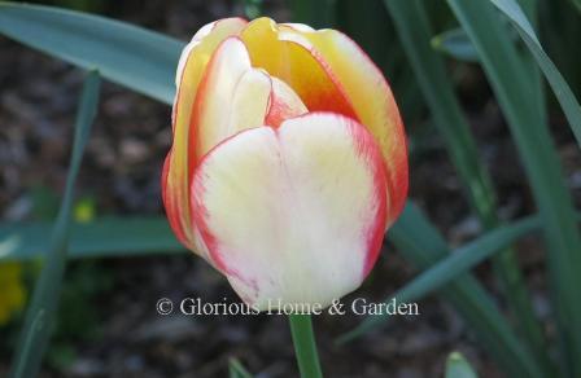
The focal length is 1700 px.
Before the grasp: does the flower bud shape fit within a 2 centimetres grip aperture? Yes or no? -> No.
